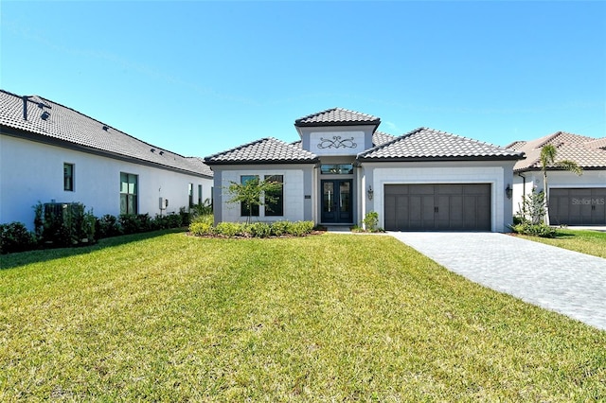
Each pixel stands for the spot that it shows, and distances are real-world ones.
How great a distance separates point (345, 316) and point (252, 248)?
5538 millimetres

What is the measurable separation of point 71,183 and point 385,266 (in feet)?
41.9

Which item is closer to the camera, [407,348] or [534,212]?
[407,348]

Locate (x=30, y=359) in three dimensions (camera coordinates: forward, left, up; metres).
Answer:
(3.09, 2.95, -1.71)

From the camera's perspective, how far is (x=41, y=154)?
10.4 metres

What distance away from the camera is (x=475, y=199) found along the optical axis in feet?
45.1

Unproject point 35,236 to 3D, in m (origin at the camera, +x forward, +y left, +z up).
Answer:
(9.45, 8.87, -1.15)

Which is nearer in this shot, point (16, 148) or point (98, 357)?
point (98, 357)

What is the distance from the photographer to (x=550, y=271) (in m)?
6.73

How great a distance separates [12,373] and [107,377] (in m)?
0.98

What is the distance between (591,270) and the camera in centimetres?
686

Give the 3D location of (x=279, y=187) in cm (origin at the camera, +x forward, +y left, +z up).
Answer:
(1416, 115, 68)

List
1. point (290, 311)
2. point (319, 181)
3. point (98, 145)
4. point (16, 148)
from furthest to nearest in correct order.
point (319, 181) > point (98, 145) > point (16, 148) > point (290, 311)

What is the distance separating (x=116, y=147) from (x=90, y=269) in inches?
403

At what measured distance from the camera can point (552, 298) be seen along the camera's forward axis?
5031mm

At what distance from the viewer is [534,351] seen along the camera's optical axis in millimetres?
3270

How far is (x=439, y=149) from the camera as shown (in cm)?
1387

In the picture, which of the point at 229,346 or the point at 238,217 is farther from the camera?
the point at 238,217

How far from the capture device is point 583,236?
1258cm

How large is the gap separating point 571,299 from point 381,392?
15.2 feet

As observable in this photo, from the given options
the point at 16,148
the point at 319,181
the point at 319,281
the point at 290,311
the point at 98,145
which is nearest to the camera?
the point at 290,311

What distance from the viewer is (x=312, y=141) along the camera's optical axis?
1627 centimetres

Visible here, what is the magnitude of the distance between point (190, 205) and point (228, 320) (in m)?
19.1
